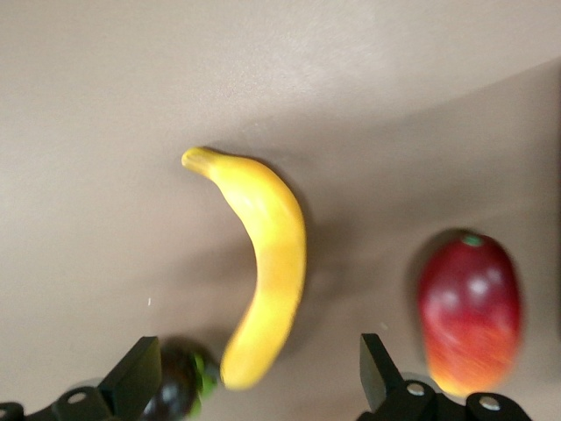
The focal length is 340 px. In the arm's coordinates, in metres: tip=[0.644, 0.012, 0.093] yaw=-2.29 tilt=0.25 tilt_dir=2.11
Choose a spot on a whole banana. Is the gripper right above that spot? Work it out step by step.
Whole banana: pixel (262, 263)
Where the gripper would land: (275, 276)
Error right in the image ≈ -0.009 m
Error up in the image ≈ 0.008 m
Image right, in the arm's axes = (cos(yaw), sin(yaw)) = (cos(-2.29), sin(-2.29)) = (-0.659, -0.752)
Image up, in the arm's axes = (-sin(yaw), cos(yaw)) = (0.752, -0.659)
Move = error right * image right + error up * image up = -0.009 * (-0.659, -0.752) + 0.008 * (0.752, -0.659) = (0.012, 0.001) m
New position = tip + move = (0.644, 0.012) + (0.012, 0.001) = (0.656, 0.013) m
Length of the move = sqrt(0.012^2 + 0.001^2) = 0.012 m
Lined up (within 0.02 m)? 0.012 < 0.02, so yes
